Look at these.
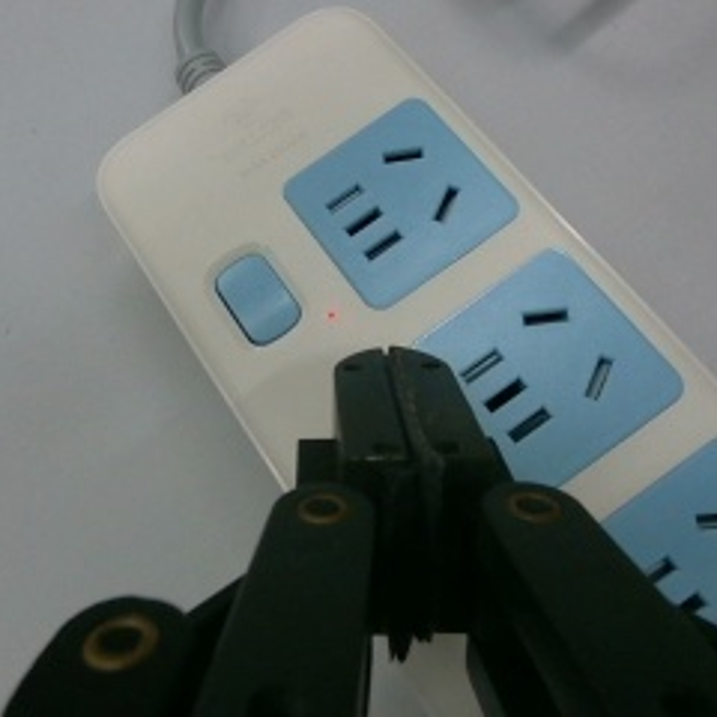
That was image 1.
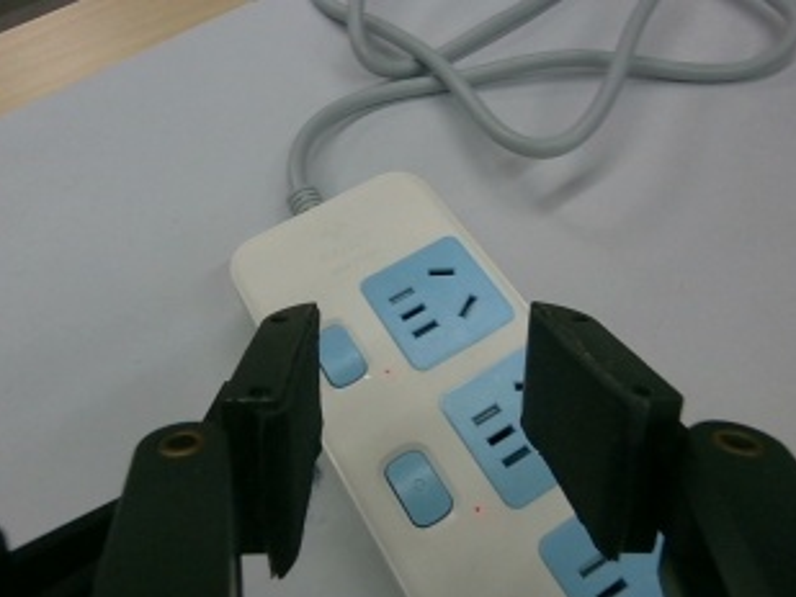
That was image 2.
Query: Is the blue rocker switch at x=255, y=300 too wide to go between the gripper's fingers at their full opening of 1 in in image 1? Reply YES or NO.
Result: NO
